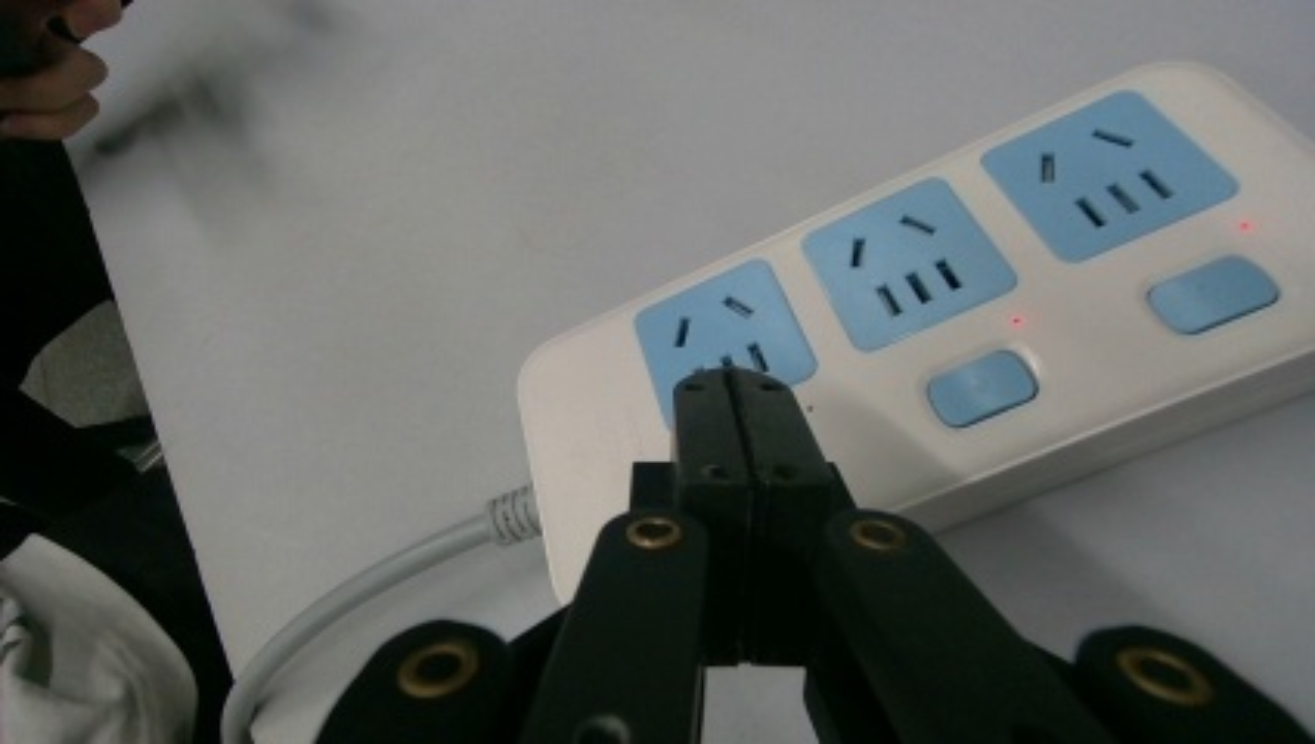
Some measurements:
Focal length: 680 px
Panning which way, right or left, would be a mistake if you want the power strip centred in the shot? left
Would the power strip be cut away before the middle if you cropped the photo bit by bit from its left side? no
